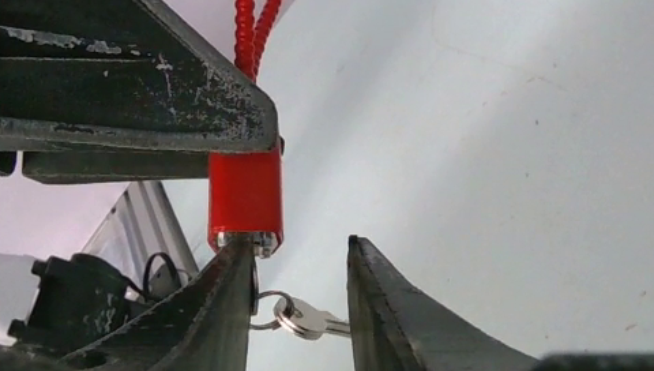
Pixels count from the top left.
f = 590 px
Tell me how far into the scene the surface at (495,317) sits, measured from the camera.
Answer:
34.0 centimetres
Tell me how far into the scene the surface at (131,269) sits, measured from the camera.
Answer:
66.3 centimetres
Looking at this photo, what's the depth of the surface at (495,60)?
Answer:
42.6 centimetres
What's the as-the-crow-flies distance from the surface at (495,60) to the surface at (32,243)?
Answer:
64.5 centimetres
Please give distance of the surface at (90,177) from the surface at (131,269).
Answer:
51.5 centimetres
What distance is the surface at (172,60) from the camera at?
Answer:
13.8 centimetres
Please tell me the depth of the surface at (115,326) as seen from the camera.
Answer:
46.5 centimetres
